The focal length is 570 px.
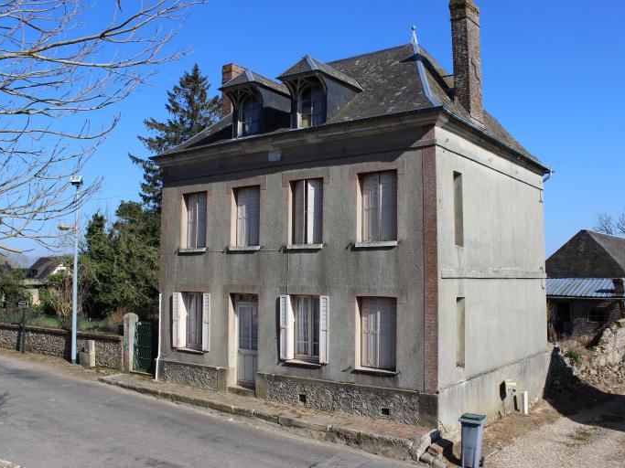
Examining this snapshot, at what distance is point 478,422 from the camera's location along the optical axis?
1094 cm

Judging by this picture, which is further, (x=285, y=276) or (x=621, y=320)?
(x=621, y=320)

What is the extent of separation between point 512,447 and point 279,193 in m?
8.34

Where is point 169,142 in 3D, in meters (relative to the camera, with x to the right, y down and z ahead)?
(-10.34, -6.67, 41.32)

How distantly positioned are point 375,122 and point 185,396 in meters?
8.82

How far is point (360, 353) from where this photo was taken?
527 inches

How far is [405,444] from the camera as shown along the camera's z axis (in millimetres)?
11132

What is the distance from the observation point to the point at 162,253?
58.9ft

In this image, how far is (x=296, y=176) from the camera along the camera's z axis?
1485 centimetres

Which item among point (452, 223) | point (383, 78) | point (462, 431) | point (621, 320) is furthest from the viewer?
point (621, 320)

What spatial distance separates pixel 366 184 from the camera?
1378 centimetres

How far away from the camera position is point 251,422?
13.6 metres

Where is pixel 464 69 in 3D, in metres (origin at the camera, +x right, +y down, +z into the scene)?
(4.02, -4.34, 14.88)

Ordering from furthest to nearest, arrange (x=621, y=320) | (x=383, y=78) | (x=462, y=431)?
1. (x=621, y=320)
2. (x=383, y=78)
3. (x=462, y=431)

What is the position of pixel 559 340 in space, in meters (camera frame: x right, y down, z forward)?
(11.20, 4.83, 25.42)

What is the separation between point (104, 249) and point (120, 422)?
18113 mm

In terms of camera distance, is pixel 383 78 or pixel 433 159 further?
pixel 383 78

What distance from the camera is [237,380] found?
16.0m

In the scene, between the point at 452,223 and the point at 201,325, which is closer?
the point at 452,223

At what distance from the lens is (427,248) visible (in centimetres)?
1245

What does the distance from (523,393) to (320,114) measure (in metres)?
9.36

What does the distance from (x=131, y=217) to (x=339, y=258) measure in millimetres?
22963

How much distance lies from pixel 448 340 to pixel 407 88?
635 centimetres
